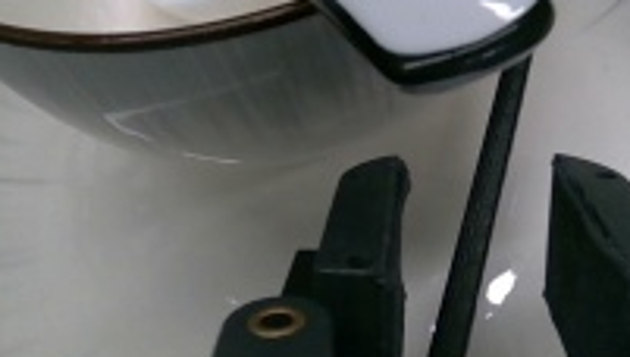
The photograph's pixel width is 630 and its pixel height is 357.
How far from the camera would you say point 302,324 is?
69mm

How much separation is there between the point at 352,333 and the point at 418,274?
63mm

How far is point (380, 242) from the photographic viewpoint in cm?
7.7

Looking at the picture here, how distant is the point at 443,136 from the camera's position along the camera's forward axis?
149 millimetres

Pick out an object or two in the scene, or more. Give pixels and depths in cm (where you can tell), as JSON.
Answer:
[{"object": "plate", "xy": [57, 317], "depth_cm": 14.7}, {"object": "thin black chopstick", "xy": [481, 223]}, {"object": "bowl", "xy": [57, 1], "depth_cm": 13.6}]

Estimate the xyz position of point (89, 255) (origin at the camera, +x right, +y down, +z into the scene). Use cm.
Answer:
(-4.8, 1.7, 15.4)

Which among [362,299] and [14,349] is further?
[14,349]

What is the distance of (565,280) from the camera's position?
0.286 feet

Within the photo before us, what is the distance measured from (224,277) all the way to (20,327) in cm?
4.1

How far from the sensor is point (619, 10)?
149mm

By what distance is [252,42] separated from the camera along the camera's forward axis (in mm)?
85

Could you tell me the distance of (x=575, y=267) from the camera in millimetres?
83

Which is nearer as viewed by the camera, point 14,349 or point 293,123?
point 293,123

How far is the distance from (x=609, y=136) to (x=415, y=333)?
60mm

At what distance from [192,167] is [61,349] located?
0.05 m

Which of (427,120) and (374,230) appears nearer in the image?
(374,230)

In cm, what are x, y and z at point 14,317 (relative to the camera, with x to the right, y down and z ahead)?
(-6.0, 2.8, 14.6)

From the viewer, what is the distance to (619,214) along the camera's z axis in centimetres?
7.8
